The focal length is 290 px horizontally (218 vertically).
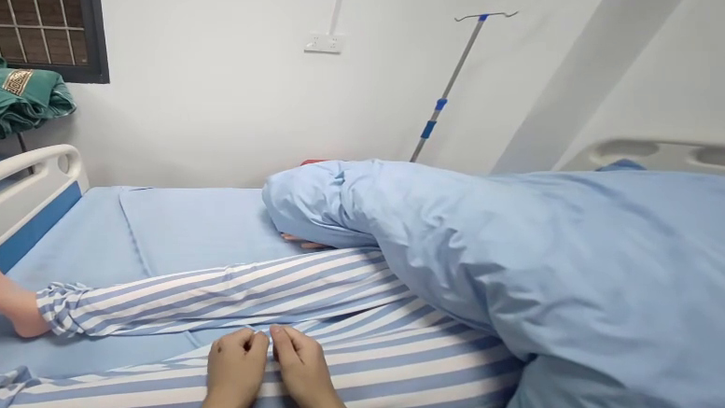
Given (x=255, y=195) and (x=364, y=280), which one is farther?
(x=255, y=195)

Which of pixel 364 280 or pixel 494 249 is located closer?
pixel 494 249

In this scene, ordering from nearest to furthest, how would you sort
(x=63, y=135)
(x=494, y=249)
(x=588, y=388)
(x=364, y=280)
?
(x=588, y=388) < (x=494, y=249) < (x=364, y=280) < (x=63, y=135)

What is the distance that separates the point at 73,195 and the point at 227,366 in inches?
32.73

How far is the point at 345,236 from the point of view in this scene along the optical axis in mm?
740

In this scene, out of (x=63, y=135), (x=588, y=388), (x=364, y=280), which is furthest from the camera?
(x=63, y=135)

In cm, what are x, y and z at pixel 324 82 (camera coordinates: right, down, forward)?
(-14.5, -73.5, 134.0)

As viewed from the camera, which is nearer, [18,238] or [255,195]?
[18,238]

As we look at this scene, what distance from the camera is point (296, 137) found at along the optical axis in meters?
1.40

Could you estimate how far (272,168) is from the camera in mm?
1428

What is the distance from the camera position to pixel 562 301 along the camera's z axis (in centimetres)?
43.8

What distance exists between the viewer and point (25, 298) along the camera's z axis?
12.33 inches

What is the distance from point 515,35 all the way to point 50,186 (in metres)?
1.76

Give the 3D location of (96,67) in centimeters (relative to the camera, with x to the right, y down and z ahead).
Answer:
(-103.8, -76.6, 82.6)

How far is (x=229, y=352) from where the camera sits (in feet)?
1.11

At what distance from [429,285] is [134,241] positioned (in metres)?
0.65

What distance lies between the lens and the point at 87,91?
0.87 meters

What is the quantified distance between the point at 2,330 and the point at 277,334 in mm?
482

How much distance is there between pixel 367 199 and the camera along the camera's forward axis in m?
0.64

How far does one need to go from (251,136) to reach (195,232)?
0.76 meters

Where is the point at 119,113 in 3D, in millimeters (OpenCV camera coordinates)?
(-1038, -543, 983)

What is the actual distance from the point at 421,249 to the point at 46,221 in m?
0.87

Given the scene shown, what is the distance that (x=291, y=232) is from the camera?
83.0 centimetres
